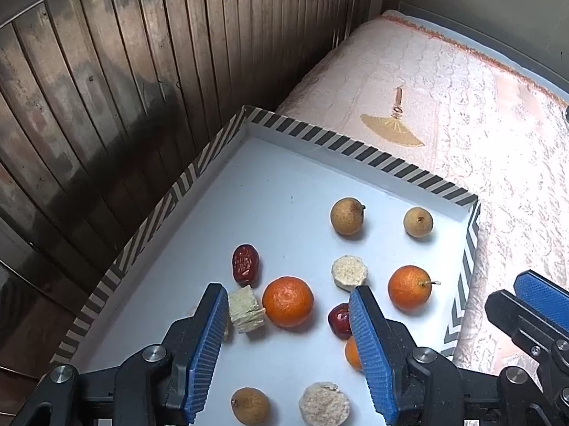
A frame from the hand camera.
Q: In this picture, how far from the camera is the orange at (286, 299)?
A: 197 millimeters
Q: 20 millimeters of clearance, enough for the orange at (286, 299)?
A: no
